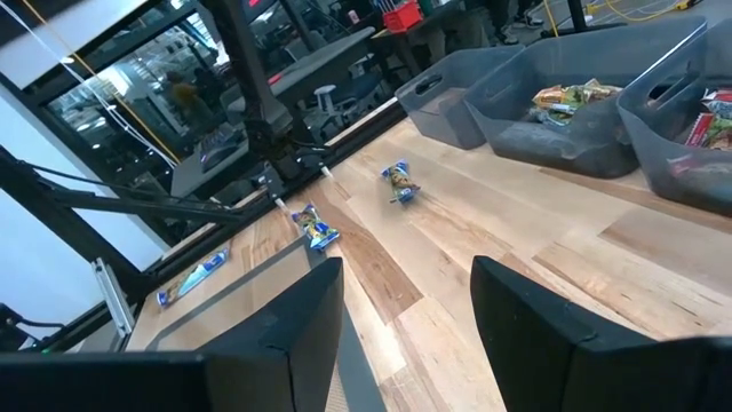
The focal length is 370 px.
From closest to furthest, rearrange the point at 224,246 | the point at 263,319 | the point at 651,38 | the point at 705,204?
1. the point at 263,319
2. the point at 705,204
3. the point at 651,38
4. the point at 224,246

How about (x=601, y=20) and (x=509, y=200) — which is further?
(x=601, y=20)

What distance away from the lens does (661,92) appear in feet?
0.981

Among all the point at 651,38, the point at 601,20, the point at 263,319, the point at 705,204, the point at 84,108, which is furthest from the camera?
the point at 84,108

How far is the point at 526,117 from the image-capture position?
48.8cm

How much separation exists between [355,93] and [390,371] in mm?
3213

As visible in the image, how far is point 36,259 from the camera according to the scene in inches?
114.88

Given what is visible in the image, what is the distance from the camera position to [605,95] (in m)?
0.351

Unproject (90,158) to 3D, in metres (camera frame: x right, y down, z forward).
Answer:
(-2.576, -0.443, 3.351)

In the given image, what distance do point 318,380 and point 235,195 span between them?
0.992m

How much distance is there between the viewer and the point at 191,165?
4.103 feet

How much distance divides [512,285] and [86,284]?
3941 millimetres

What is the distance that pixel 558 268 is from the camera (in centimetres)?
28.5

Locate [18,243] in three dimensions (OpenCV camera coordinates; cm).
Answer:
(-275.5, 28.2, 285.4)

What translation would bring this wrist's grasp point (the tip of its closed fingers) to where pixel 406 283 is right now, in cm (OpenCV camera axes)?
(2.3, 5.6, 25.3)

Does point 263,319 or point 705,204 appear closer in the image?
point 263,319

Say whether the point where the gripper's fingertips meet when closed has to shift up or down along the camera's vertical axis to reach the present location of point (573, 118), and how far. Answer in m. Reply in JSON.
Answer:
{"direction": "up", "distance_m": 0.094}

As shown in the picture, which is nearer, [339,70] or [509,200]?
[509,200]

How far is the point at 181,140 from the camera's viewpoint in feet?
11.736

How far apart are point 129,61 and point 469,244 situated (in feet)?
13.029

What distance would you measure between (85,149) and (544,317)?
4240 mm

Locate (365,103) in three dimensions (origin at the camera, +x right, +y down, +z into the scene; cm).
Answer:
(-6.2, -93.4, 334.8)

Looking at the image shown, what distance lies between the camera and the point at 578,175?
35.7cm

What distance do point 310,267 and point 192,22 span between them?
3.734 m

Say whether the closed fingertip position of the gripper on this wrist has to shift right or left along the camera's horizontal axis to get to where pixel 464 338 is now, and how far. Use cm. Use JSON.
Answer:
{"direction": "right", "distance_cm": 5.9}

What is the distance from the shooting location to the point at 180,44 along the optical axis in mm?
3382

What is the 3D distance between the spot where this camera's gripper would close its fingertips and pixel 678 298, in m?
0.214
